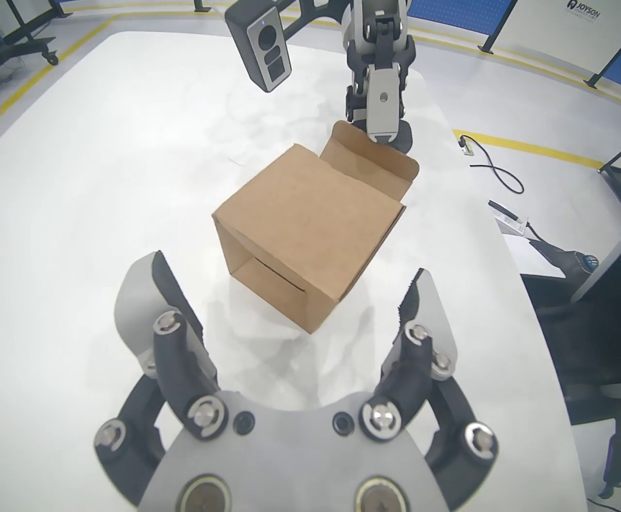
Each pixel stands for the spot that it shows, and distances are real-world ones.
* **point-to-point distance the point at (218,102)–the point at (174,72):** 10.9 cm
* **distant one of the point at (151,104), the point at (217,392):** the point at (151,104)
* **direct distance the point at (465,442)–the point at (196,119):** 36.4 cm
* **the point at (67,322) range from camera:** 15.9 cm
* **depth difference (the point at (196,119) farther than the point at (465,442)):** 22.4 cm
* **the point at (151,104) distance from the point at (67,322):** 28.2 cm
